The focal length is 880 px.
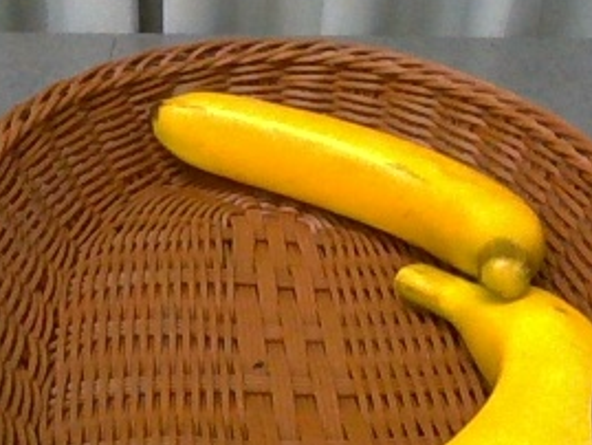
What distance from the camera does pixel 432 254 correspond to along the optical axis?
1.221 ft

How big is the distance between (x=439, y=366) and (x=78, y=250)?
15.4 cm

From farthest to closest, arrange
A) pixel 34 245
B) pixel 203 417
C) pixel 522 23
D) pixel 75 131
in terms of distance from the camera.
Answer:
pixel 522 23
pixel 75 131
pixel 34 245
pixel 203 417

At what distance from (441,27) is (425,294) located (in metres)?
0.39

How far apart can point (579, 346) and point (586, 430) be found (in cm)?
4.1

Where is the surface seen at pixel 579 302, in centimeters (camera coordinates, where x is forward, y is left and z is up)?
(34.4, -10.2, -2.9)

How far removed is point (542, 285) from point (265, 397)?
0.13 m

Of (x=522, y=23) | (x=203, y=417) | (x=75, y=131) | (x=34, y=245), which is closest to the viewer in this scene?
(x=203, y=417)

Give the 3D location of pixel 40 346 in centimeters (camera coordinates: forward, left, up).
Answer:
(31.4, 9.4, -4.6)

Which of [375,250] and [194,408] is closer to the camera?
[194,408]

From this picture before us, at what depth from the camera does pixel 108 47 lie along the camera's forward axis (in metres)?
0.60

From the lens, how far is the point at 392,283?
0.37m

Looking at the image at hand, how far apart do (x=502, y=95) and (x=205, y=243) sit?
146 mm

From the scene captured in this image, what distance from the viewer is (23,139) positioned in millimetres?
353

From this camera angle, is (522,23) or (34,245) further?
(522,23)

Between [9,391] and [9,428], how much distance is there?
17mm

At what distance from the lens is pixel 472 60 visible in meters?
0.63

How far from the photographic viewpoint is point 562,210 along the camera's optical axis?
36.6cm

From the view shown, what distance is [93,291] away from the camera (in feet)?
1.15

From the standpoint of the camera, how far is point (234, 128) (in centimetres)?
39.6

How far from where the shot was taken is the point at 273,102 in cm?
43.6

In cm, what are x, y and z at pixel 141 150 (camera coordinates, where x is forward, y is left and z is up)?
(41.4, 7.4, 3.4)

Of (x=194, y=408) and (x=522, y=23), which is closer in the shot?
(x=194, y=408)
